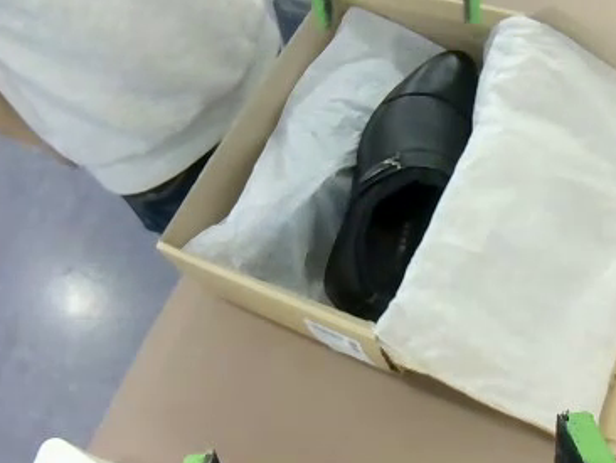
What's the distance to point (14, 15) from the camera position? approximately 57.4cm
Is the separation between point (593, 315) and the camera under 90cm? yes
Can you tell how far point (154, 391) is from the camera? approximately 59.5cm
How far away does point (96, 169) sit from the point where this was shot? approximately 82.6cm
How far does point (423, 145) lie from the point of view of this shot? approximately 51.0cm
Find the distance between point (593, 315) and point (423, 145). approximately 20.6cm
